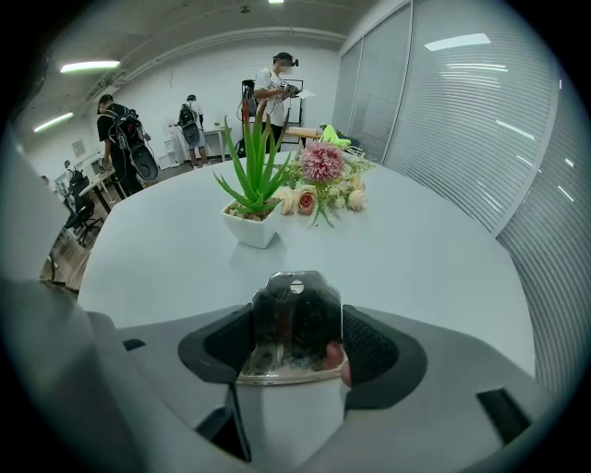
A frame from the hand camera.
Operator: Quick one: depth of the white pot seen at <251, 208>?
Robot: About 0.127 metres.
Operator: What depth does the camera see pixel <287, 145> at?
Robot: About 2.838 metres.
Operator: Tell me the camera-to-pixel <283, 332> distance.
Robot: About 0.078 metres.
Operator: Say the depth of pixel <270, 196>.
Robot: About 0.129 metres.
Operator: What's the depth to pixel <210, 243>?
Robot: About 0.165 metres.
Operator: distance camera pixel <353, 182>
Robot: About 0.229 metres.
